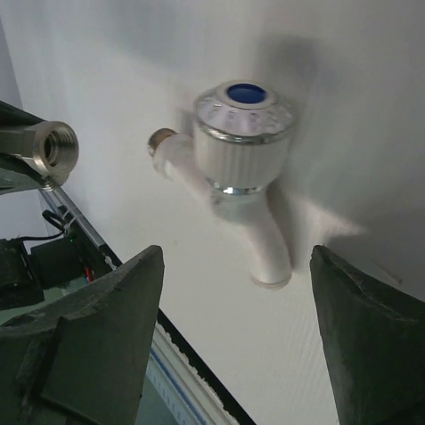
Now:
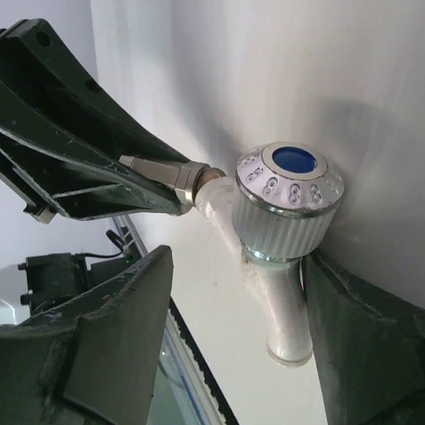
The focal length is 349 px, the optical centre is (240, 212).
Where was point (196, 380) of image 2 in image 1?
[167, 343]
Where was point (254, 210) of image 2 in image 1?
[219, 146]
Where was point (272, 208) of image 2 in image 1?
[236, 139]
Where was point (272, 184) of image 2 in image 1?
[231, 117]
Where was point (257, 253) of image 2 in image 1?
[227, 189]
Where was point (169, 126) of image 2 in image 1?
[105, 92]
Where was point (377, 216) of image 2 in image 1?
[328, 138]
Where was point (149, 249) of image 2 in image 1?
[97, 228]
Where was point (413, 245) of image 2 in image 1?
[362, 156]
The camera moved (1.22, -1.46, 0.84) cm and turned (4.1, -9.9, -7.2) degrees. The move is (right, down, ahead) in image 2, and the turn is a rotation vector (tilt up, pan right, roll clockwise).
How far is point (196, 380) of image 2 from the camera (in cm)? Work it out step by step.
In image 1: (167, 343)
Lens distortion: small
Corrected for the turn = (167, 343) rotated by (-4.1, 9.9, 7.2) degrees = (210, 362)
Shift in y = 362 − 380 = -18 px
Pixels from centre = 362 − 212 = 150 px
Depth = (focal length × move down − pixels from centre × move ahead) / shift = (349 × (-1.46) − 150 × 0.84) / (-18) = (-509.54 − 126) / (-18) = -635.54 / (-18) = 35.3 cm
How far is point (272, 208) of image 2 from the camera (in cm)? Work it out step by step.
In image 1: (236, 139)
Lens distortion: small
Corrected for the turn = (236, 139) rotated by (-4.1, 9.9, 7.2) degrees = (304, 168)
Shift in y = 168 − 208 = -40 px
Pixels from centre = 168 − 212 = -44 px
Depth = (focal length × move down − pixels from centre × move ahead) / shift = (349 × (-1.46) − (-44) × 0.84) / (-40) = (-509.54 − (-36.96)) / (-40) = -472.58 / (-40) = 11.8 cm
